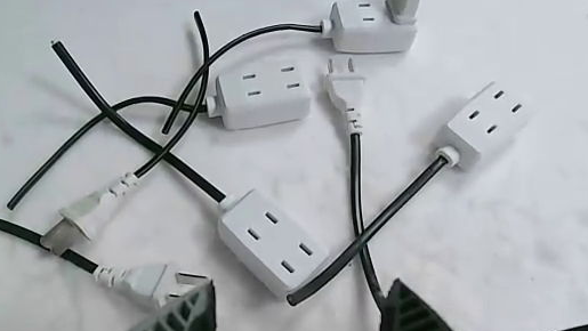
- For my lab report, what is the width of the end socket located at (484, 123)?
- 25 millimeters
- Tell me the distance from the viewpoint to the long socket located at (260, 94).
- 246 millimeters
